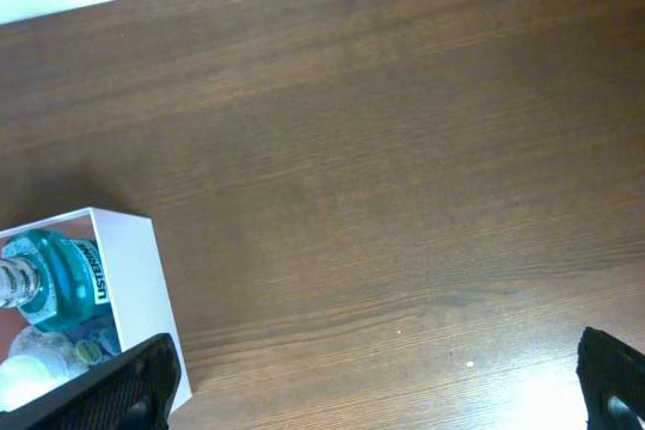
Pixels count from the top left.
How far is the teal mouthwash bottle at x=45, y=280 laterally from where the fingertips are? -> Maybe 23.1 cm left.
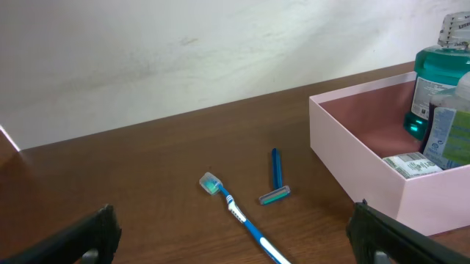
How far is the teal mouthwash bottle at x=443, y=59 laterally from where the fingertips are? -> Maybe 26.0 cm right.
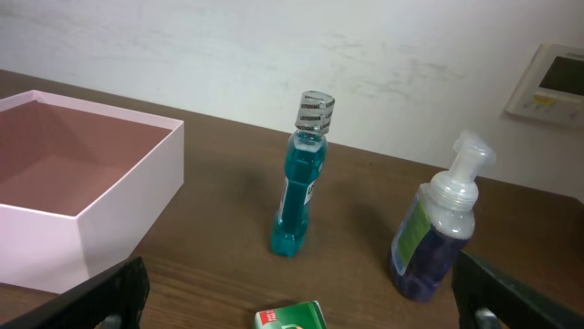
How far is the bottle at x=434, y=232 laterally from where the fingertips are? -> Maybe 13.2 cm right.
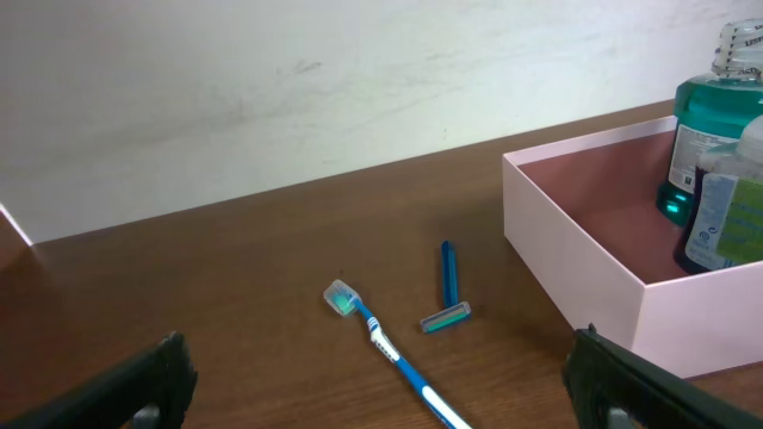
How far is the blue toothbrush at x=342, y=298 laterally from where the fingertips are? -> Maybe 3.6 cm left.
